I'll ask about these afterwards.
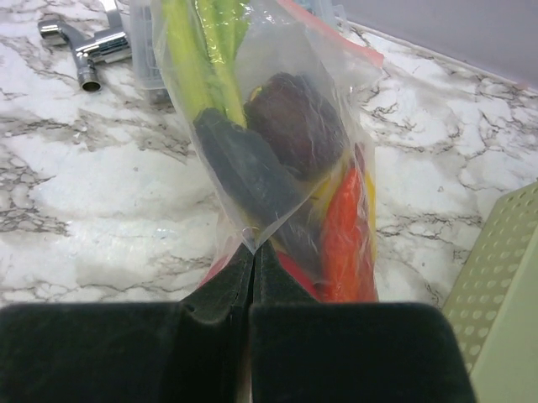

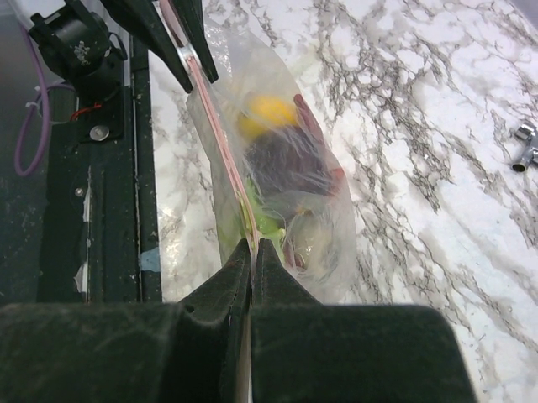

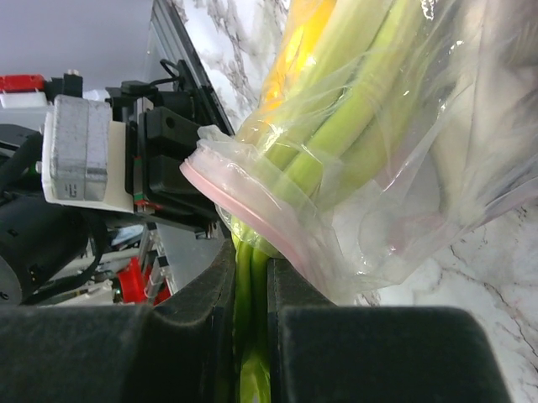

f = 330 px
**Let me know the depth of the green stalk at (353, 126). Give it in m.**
0.150 meters

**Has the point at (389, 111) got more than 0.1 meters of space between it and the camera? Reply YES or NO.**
YES

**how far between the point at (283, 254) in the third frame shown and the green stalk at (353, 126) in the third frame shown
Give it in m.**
0.071 meters

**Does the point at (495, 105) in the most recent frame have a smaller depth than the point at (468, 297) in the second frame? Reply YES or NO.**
YES

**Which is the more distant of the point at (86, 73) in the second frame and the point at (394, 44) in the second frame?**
the point at (394, 44) in the second frame

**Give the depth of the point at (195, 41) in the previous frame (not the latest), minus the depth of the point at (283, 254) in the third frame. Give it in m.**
0.060 meters

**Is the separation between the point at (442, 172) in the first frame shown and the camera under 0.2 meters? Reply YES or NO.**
NO

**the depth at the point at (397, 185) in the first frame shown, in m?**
0.345 meters

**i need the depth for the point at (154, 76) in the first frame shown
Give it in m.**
0.302 meters

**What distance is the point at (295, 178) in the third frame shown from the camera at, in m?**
0.138 meters

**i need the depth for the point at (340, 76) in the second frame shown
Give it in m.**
0.560 meters

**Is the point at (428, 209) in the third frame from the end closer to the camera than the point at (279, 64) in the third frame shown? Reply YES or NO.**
NO

